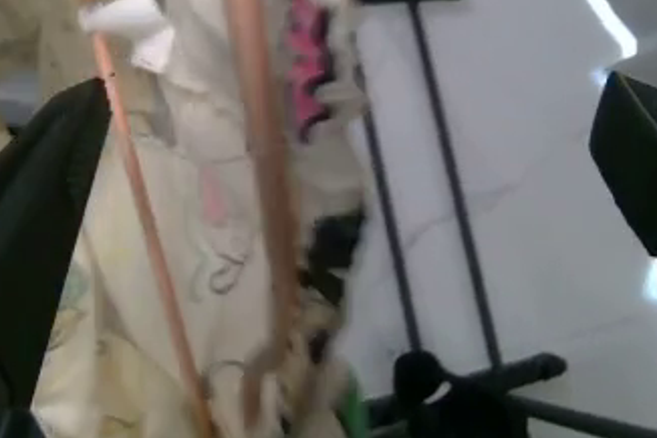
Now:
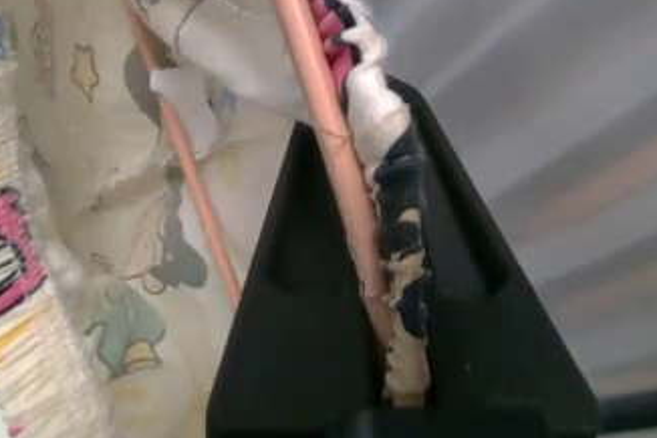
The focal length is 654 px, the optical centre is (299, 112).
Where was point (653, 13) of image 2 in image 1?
out of view
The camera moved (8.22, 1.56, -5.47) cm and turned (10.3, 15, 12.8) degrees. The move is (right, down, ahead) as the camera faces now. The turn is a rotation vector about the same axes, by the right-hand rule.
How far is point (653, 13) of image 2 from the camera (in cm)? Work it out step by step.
Match in image 1: out of view, so can't triangulate
Estimated depth ≈ 104.6 cm
